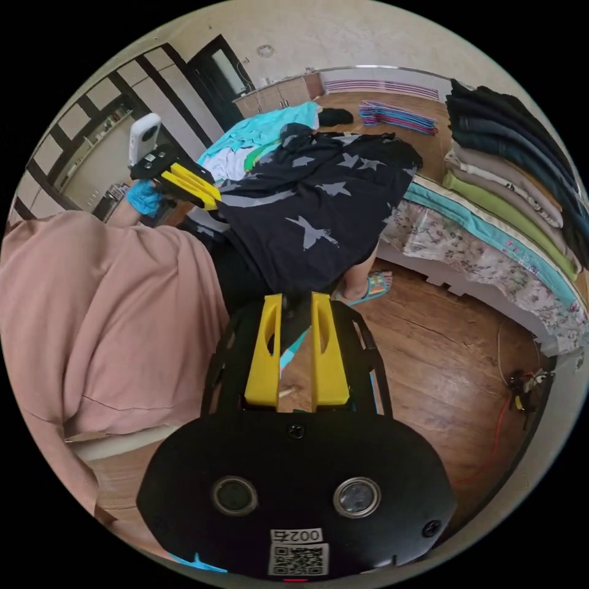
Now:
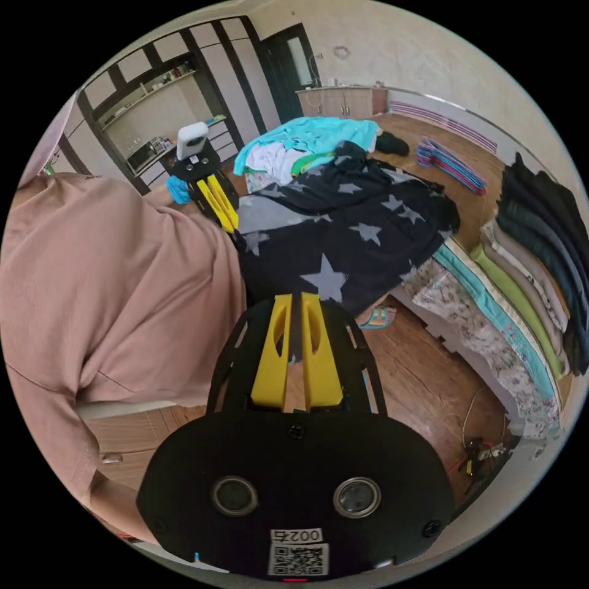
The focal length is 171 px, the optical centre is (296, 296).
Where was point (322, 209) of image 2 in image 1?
[279, 185]
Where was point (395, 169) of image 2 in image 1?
[343, 134]
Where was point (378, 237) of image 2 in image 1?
[346, 188]
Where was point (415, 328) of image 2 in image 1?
[416, 284]
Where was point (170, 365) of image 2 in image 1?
[152, 374]
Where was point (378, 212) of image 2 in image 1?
[338, 173]
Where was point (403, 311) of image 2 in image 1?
[399, 272]
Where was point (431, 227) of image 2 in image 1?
[393, 167]
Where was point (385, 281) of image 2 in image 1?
[366, 227]
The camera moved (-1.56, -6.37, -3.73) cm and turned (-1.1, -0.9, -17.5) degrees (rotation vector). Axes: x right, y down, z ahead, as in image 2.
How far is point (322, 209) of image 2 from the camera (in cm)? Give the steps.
In image 1: (279, 185)
Lens distortion: too large to triangulate
Depth ≈ 46.5 cm
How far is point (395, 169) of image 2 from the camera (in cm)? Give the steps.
In image 1: (343, 134)
Lens distortion: too large to triangulate
Depth ≈ 51.8 cm
